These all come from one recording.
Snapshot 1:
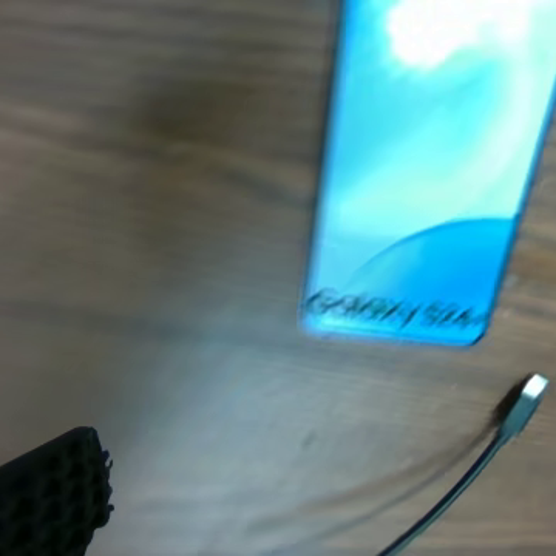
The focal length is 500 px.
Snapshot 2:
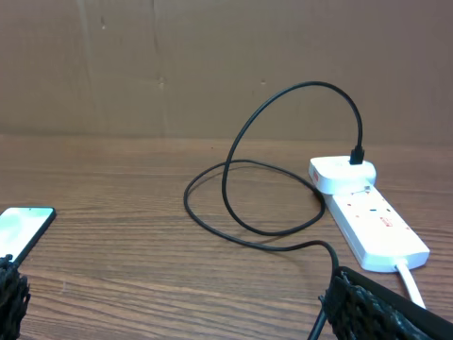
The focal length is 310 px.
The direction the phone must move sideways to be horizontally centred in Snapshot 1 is left.
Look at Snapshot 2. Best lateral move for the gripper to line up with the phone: left.
